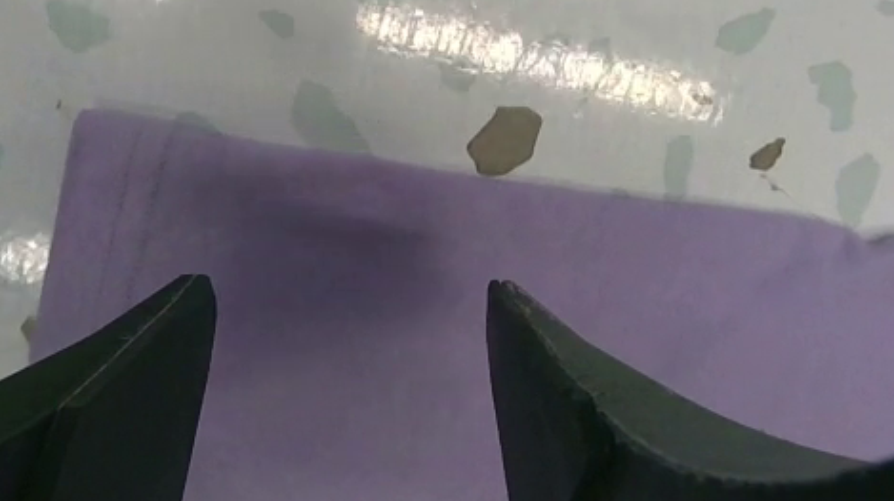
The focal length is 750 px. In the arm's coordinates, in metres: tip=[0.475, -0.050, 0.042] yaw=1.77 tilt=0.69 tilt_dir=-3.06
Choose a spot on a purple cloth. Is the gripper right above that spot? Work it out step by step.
Purple cloth: pixel (345, 469)
Where the gripper would land: (341, 259)
Offset right in the picture ≈ 0.001 m
Offset up in the picture ≈ -0.055 m
Picture right, in the arm's axes = (cos(yaw), sin(yaw)) = (cos(1.77), sin(1.77)) = (-0.198, 0.980)
Picture up, in the arm's axes = (-sin(yaw), cos(yaw)) = (-0.980, -0.198)
Move = offset right × picture right + offset up × picture up = 0.001 × (-0.198, 0.980) + (-0.055) × (-0.980, -0.198) = (0.054, 0.012) m
New position = tip + move = (0.475, -0.050) + (0.054, 0.012) = (0.529, -0.038) m
Distance to move = √(0.054² + 0.012²) = 0.055 m
Lined up (within 0.02 m)? 0.055 ≥ 0.02, so no
